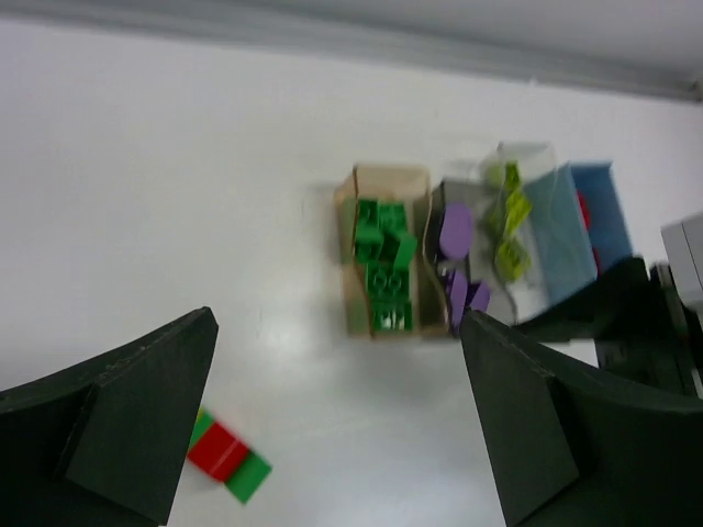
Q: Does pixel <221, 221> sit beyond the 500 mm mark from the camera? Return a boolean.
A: False
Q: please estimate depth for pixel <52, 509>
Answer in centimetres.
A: Its depth is about 7.2 cm.
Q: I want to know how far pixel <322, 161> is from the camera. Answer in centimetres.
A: Close to 45.4 cm.
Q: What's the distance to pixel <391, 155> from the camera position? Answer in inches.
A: Approximately 19.2 in.
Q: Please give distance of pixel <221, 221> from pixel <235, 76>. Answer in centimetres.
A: Roughly 15.5 cm in a straight line.
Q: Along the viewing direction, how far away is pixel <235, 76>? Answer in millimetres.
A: Roughly 435 mm from the viewpoint.
